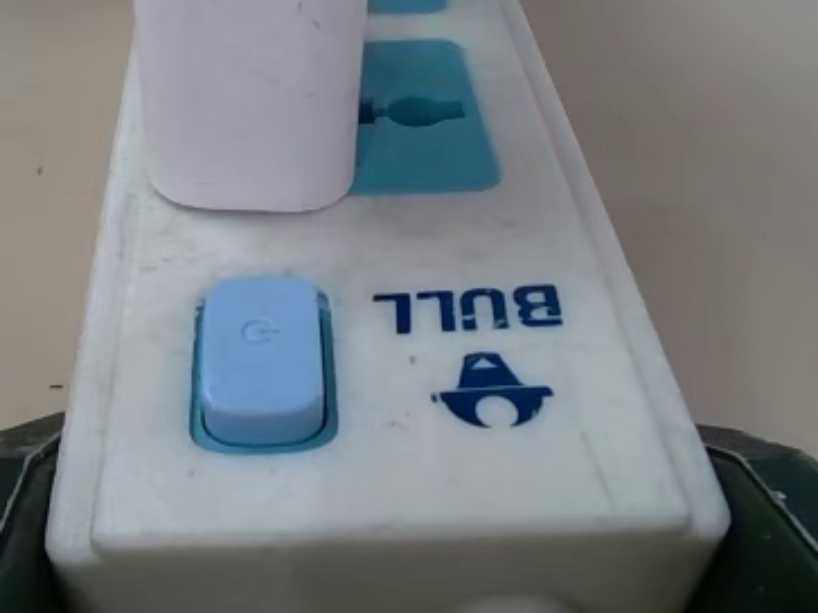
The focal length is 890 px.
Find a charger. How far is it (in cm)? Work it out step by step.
Pixel: (246, 7)
Edges: (136, 14), (366, 14)
Apparent size = 366 − 136 = 230 px
Actual size ≈ 2.2 cm
Depth = focal length × actual size / apparent size = 890 × 2.2 / 230 = 8.5 cm
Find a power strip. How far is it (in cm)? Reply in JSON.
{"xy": [483, 424], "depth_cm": 7.5}
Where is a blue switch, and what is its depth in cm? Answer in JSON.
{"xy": [260, 366], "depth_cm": 7.6}
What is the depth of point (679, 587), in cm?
7.5
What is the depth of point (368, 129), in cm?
10.3
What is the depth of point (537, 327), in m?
0.082
